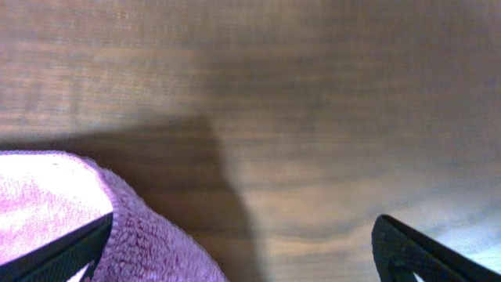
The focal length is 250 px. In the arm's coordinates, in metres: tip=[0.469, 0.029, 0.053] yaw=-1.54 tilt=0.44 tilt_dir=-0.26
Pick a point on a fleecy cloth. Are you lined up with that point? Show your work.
Fleecy cloth: at (59, 192)
Going straight down, the gripper lands at: (234, 195)
Gap right in the image ~ -0.097 m
Gap up in the image ~ 0.005 m
Image right, in the arm's axes = (cos(yaw), sin(yaw)) = (cos(-1.54), sin(-1.54)) = (0.031, -1.000)
Image up, in the arm's axes = (-sin(yaw), cos(yaw)) = (1.000, 0.031)
Move = gap right * image right + gap up * image up = -0.097 * (0.031, -1.000) + 0.005 * (1.000, 0.031) = (0.002, 0.097) m
New position = tip + move = (0.469, 0.029) + (0.002, 0.097) = (0.471, 0.126) m
Length of the move = sqrt(0.002**2 + 0.097**2) = 0.097 m
Lined up (within 0.02 m)? 0.097 >= 0.02, so no
